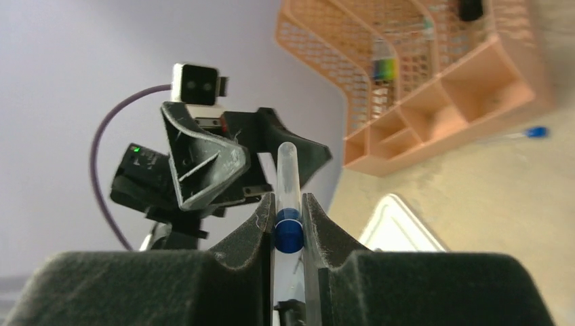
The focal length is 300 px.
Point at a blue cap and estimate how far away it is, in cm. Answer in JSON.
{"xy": [288, 227], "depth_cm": 11.7}
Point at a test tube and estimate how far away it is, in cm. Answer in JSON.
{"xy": [288, 193], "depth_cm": 14.1}
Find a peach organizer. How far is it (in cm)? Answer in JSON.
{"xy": [440, 77], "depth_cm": 39.5}
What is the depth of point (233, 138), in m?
0.298
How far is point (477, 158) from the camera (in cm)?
41.3
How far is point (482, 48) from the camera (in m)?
0.340
